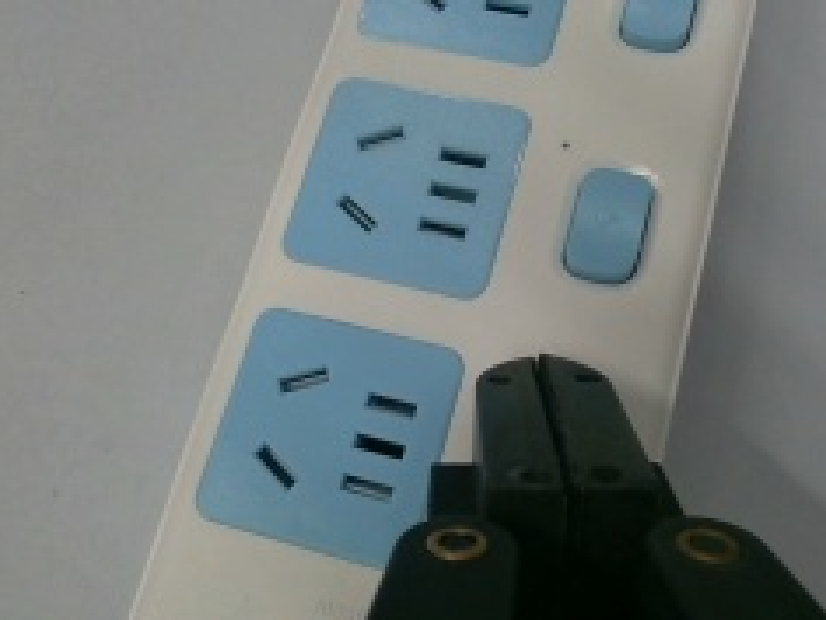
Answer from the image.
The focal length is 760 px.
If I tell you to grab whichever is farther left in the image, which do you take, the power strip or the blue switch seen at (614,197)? The power strip.
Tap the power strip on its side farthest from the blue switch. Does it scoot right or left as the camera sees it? Right.
